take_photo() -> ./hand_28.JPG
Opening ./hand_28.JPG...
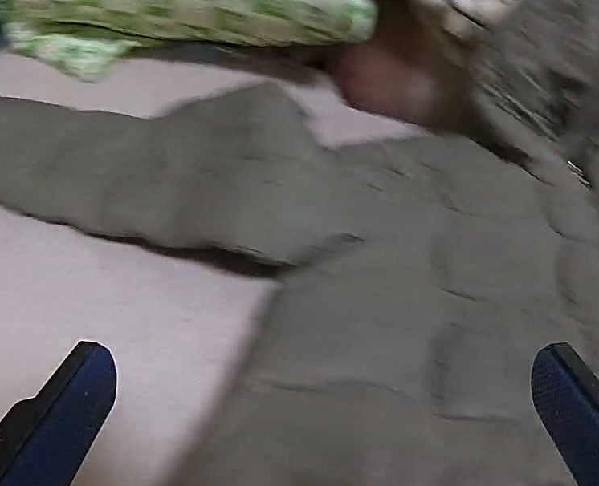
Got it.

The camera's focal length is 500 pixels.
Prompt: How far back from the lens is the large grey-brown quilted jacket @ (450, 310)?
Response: 29.9 cm

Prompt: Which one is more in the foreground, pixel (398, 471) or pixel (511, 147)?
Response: pixel (398, 471)

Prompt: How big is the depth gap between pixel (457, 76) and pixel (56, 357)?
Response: 29.1 cm

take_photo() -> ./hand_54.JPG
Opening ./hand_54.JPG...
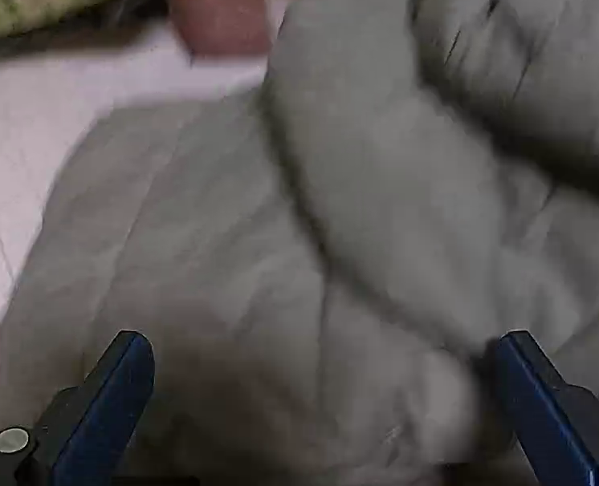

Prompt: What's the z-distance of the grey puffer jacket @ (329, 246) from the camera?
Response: 13.9 cm

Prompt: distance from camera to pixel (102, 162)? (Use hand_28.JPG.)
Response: 40.7 cm

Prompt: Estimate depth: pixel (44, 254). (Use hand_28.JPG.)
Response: 34.1 cm

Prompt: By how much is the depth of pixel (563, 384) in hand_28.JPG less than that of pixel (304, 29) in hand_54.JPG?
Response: 9.0 cm

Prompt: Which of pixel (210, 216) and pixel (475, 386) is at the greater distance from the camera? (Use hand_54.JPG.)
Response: pixel (210, 216)

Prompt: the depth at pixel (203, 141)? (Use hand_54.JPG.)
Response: 19.8 cm

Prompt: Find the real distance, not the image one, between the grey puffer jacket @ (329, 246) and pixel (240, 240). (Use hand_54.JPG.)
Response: 2.9 cm

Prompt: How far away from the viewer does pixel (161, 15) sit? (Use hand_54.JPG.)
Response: 44.3 cm

